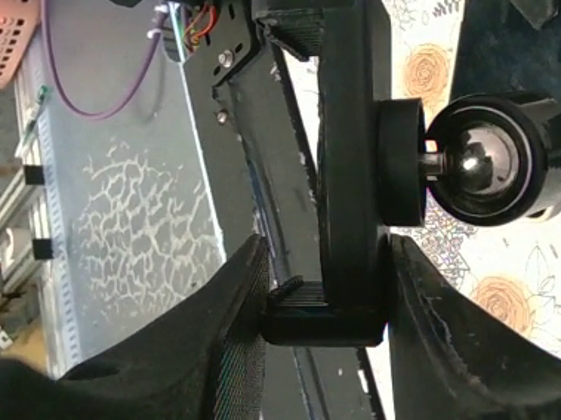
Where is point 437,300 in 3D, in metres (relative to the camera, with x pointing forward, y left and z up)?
(0.099, -0.025, -0.014)

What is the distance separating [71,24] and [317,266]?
0.549 metres

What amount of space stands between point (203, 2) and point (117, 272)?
0.320 metres

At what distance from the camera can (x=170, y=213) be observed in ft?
2.059

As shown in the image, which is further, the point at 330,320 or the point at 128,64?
the point at 128,64

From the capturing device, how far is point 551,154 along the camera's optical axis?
13.8 cm

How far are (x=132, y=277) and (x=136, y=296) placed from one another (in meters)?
0.022

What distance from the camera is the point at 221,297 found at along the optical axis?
0.345ft

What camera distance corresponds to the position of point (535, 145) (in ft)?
0.443

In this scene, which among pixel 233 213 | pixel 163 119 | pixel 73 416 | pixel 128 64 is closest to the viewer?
pixel 73 416

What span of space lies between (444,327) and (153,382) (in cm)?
4.1

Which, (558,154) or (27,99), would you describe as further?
(27,99)

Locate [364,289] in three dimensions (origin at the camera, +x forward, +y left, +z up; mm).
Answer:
(124, -16, -15)

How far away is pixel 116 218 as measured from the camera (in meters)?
0.724

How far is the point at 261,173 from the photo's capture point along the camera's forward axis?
517 millimetres

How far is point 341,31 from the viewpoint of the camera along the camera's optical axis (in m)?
0.122

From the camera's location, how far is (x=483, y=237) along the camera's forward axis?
355mm

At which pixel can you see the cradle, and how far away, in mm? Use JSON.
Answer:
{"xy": [338, 30], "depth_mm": 123}
